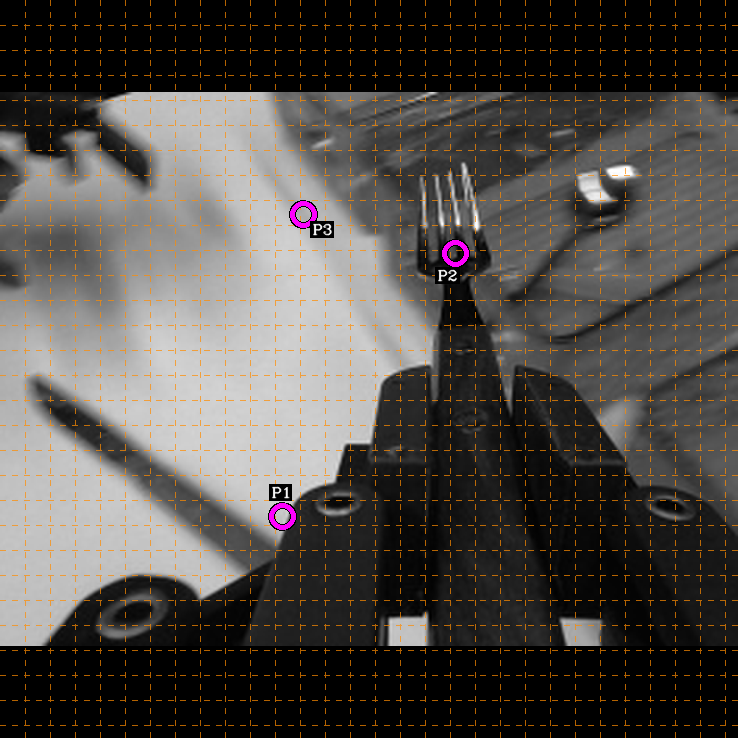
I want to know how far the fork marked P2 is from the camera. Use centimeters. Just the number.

17.8

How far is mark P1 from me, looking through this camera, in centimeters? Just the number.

25.2

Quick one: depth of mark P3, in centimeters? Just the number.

38.5

